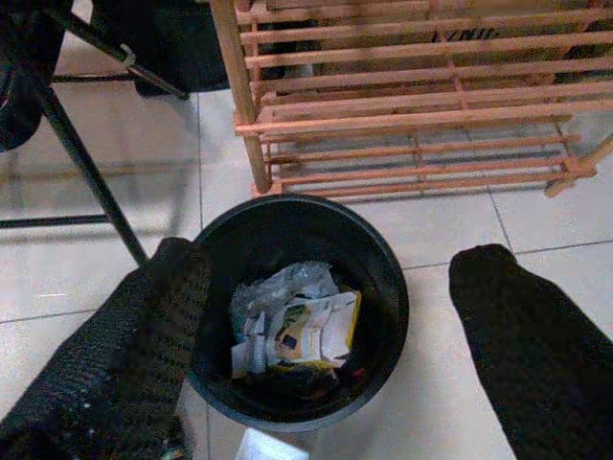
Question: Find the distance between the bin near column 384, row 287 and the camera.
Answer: 44.8 centimetres.

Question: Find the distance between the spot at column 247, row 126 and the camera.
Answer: 45.5 centimetres.

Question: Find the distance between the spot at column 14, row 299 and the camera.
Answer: 64.8 centimetres.

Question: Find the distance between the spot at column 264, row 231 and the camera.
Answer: 49.2 centimetres.

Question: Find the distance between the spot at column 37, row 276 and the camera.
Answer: 66.2 centimetres.

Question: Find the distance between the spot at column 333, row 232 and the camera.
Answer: 48.0 centimetres.

